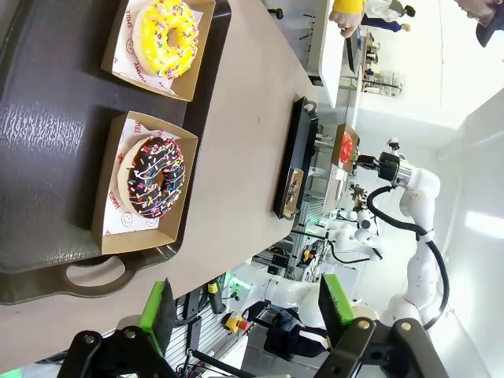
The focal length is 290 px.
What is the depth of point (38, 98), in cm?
18.3
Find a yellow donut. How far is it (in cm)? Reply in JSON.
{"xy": [167, 27], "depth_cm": 25.7}
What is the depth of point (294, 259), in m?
2.556
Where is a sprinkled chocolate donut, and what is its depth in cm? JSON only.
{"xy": [152, 176], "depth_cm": 28.7}
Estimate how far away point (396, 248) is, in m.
3.708
